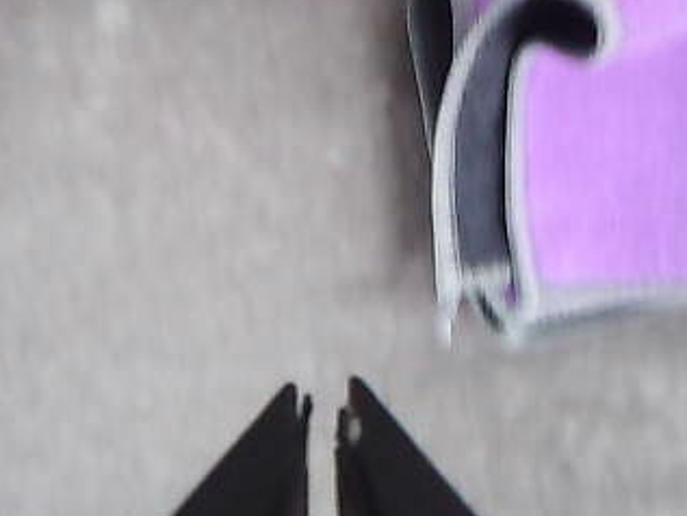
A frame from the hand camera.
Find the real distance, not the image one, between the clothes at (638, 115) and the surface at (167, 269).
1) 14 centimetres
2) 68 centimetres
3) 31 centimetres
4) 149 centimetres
1
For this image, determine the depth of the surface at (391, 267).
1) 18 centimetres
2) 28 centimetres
2
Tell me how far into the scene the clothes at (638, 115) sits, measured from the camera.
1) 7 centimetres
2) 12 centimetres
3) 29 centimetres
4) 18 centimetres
3
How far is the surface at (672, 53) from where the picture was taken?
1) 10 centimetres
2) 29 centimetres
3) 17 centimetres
2
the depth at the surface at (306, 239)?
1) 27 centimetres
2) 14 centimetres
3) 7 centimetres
1
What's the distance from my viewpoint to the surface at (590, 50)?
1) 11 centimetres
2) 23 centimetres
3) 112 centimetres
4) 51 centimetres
2
